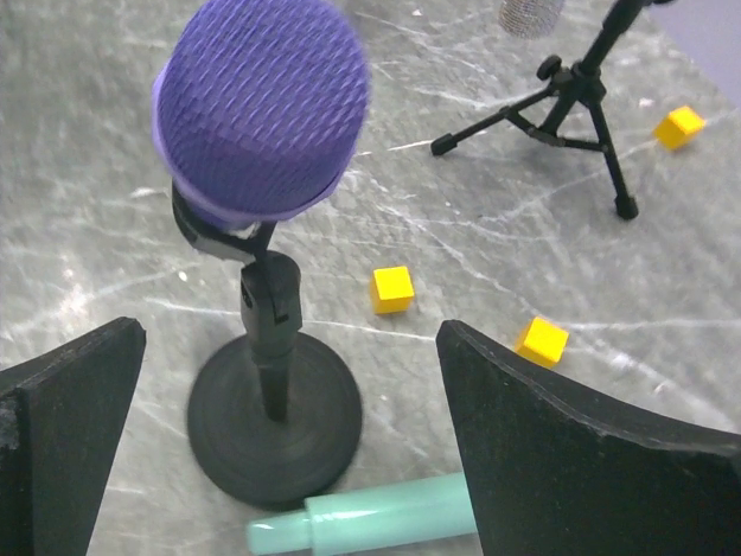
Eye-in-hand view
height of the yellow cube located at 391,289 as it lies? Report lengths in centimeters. 2.5
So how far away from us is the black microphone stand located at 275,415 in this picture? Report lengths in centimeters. 32.1
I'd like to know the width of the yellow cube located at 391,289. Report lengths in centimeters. 3.0
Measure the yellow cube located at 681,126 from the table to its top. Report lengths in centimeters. 2.8
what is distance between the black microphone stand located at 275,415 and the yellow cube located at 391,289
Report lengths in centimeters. 12.0
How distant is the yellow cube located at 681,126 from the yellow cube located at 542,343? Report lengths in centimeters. 28.1
